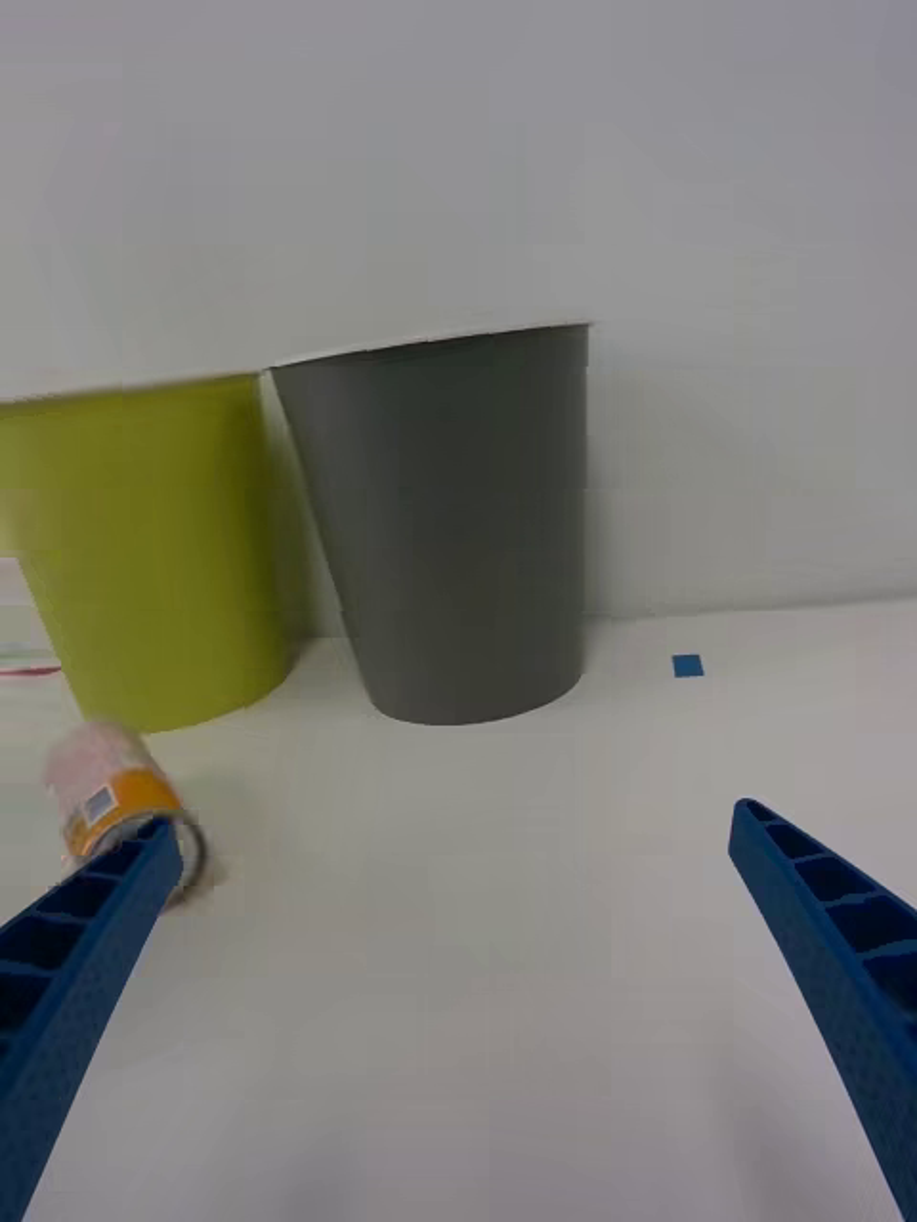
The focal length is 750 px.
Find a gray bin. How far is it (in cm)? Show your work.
Location: (449, 516)
Endpoints: (429, 343), (472, 720)
Span in the image = √((472 - 429)² + (720 - 343)²) = 379 px
Actual span ≈ 22.4 cm
Depth = focal length × actual span / span in the image = 750 × 22.4 / 379 = 44.3 cm
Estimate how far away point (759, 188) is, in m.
0.493
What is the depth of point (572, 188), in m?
0.509
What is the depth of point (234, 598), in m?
0.518
